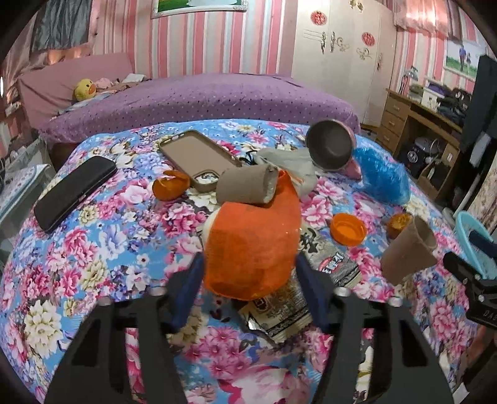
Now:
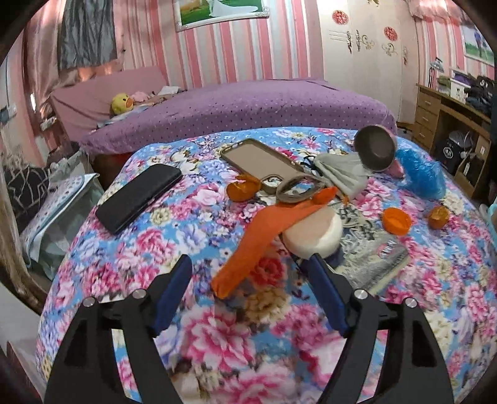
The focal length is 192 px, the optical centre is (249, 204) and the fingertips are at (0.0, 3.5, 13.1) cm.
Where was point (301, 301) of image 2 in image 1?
[220, 323]
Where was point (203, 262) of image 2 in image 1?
[119, 268]
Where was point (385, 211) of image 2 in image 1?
[334, 217]
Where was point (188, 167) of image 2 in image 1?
[124, 160]
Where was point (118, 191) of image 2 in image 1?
[56, 185]
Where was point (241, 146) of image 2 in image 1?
[181, 138]
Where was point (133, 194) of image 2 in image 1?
[66, 189]
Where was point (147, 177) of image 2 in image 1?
[82, 171]
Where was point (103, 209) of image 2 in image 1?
[40, 204]
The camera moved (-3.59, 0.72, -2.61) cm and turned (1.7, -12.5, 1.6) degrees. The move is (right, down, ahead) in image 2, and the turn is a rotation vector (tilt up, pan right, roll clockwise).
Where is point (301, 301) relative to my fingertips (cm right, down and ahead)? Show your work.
In image 1: (220, 323)
Lens distortion: too large to triangulate
Estimated depth ≈ 14.0 cm
Right of the camera ≈ 4.3 cm
Down from the camera ≈ 8.0 cm
Offset = (right, down, depth) - fingertips = (4.3, 8.0, 14.0) - (0.0, 3.5, 13.1) = (4.3, 4.5, 0.9) cm
Between the fingers? no
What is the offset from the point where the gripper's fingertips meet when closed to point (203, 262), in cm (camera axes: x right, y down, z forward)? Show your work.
In image 1: (119, 268)
Lens distortion: too large to triangulate
Estimated depth ≈ 18.1 cm
Right of the camera ≈ -4.5 cm
Down from the camera ≈ 5.8 cm
Offset = (right, down, depth) - fingertips = (-4.5, 5.8, 18.1) - (0.0, 3.5, 13.1) = (-4.5, 2.3, 5.0) cm
Between the fingers? no
